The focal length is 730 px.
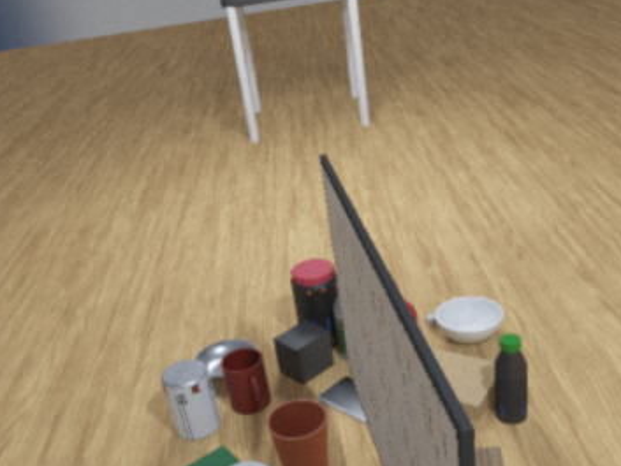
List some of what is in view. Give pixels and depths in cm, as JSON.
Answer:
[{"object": "jar", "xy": [315, 294], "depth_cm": 125.6}]

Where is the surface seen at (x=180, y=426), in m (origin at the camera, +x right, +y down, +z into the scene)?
(-0.204, 0.303, 1.122)

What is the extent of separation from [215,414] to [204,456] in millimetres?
95

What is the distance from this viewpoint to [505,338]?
1.027m

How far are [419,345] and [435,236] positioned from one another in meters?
1.203

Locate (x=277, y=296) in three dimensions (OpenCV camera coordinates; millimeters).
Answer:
(-70, 133, 1519)

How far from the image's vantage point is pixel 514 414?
1051 mm

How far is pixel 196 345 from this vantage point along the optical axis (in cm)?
138.8

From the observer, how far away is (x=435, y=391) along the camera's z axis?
45.4cm

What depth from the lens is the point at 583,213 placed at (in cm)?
166.8

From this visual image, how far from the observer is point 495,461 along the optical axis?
0.956 metres

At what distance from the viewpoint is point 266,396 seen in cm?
117.7

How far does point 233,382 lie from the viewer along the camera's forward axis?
114.7 cm
